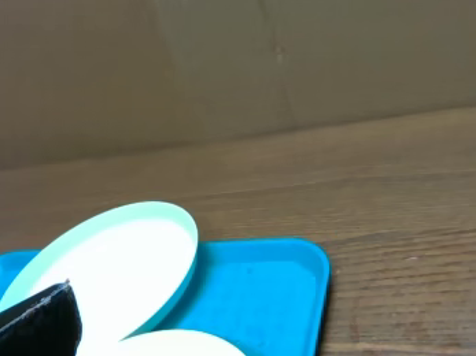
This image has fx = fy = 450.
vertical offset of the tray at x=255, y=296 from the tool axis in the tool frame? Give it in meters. down: 0.193 meters
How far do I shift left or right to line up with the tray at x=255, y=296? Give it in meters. left: 0.029 meters
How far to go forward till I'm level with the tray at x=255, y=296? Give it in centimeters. 20.9 centimeters
